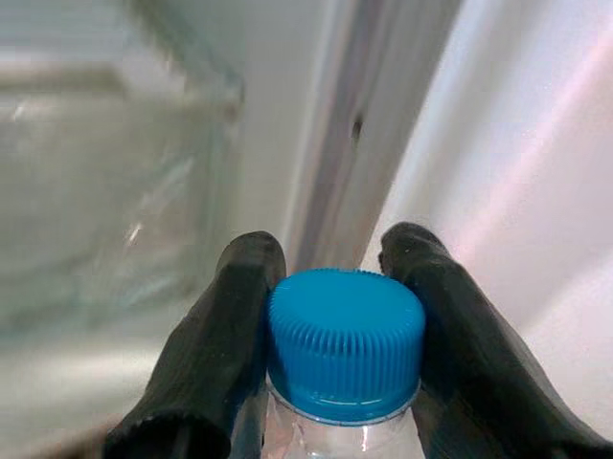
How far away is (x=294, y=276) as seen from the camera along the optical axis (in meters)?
0.08

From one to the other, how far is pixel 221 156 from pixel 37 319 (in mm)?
196

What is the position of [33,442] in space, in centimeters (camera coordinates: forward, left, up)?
(25.9, 18.3, -14.5)

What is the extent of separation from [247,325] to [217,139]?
23.0cm

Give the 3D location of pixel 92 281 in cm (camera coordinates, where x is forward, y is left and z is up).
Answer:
(31.2, 17.4, -4.6)

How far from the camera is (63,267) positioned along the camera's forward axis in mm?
290

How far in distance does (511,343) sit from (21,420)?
1.071 ft

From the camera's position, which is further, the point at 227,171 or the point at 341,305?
the point at 227,171

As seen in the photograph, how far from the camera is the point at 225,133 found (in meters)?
0.27

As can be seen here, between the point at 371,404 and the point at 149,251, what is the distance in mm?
292

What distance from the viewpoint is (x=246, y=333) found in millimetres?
62

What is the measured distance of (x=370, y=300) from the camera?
7.2cm

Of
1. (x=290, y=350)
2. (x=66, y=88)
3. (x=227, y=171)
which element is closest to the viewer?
(x=290, y=350)

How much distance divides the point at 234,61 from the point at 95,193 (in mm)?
128

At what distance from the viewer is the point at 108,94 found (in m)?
0.22

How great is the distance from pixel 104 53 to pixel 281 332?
0.20 metres

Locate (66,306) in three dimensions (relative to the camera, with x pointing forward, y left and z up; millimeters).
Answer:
(312, 195, -66)

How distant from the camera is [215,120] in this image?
0.26m

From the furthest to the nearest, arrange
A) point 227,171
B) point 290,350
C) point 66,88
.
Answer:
point 227,171 > point 66,88 > point 290,350

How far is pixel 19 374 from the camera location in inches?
11.12

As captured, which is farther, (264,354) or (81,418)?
(81,418)

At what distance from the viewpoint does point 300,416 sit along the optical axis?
6.9 centimetres
